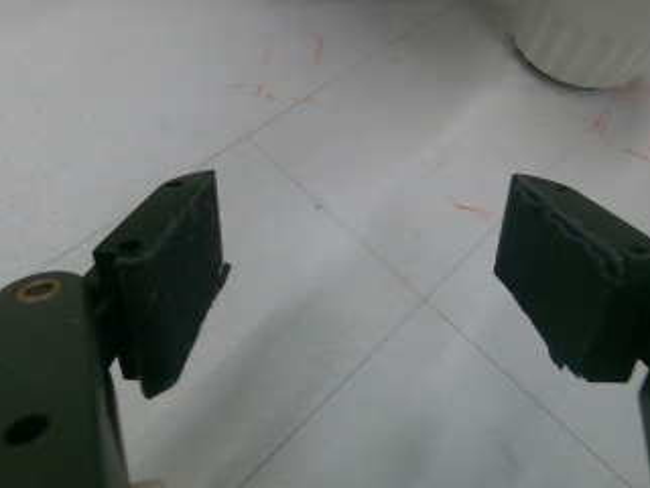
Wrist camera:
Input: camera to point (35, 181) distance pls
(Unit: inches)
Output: 6.3in
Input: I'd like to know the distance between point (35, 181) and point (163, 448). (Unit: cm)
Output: 10.6cm
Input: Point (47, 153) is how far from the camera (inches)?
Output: 6.5in
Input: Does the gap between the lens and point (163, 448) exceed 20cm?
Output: no
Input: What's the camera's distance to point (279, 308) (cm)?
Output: 14.2cm
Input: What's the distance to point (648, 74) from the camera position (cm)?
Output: 20.5cm
